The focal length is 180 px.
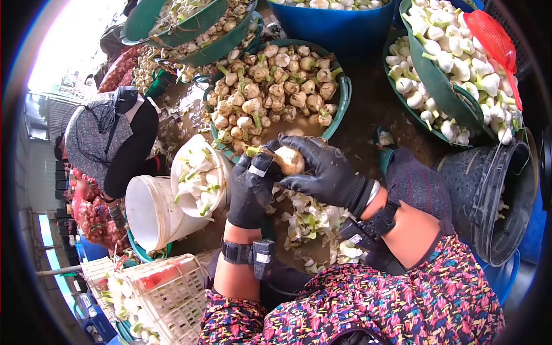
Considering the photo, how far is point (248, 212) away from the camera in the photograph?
269 mm

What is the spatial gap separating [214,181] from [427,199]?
59.0 centimetres

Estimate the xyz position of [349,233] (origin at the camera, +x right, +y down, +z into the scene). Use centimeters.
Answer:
(10.1, 9.6, 25.2)

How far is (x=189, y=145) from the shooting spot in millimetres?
607

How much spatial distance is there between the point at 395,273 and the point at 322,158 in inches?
10.71

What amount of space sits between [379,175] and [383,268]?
17.90 inches

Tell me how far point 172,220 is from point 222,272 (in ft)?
1.417

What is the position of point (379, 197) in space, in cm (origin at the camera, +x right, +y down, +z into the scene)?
(12.9, 3.6, 21.7)

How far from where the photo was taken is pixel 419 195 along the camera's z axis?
23.5 centimetres

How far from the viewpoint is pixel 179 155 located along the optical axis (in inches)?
23.96

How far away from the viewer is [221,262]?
26.7 centimetres

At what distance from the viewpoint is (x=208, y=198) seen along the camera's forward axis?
0.558 meters

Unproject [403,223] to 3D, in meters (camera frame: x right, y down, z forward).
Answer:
(0.165, 0.073, 0.200)

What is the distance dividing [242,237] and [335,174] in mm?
176

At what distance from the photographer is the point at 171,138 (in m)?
0.976

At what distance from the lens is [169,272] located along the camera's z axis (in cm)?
36.9

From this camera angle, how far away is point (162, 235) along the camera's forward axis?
49.8cm

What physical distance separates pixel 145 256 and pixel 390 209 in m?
1.230
